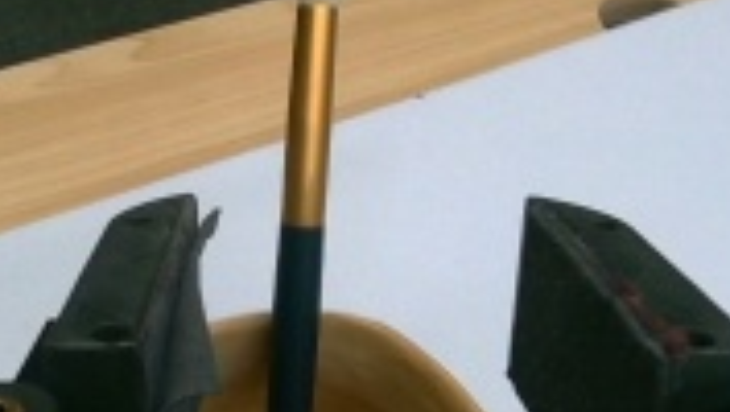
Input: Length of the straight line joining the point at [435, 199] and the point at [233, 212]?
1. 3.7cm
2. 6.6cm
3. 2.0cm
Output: 2
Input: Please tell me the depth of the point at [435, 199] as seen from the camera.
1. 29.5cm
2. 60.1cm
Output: 1
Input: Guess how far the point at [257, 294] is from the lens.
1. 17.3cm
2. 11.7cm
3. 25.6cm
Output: 3
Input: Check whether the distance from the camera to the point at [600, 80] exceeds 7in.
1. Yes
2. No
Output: 1
